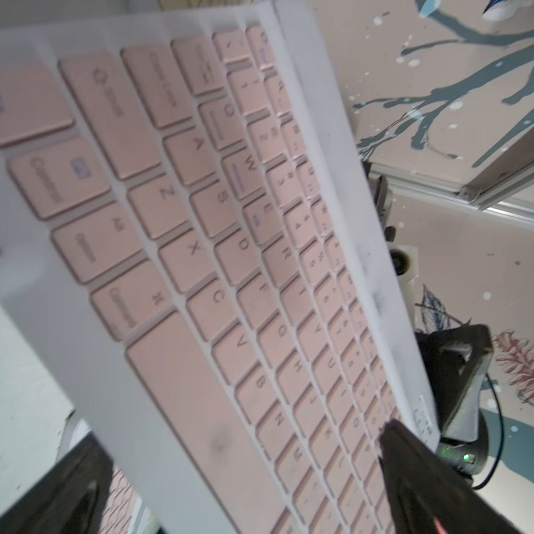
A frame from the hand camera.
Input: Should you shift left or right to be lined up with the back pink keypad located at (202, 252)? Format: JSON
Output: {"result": "left"}
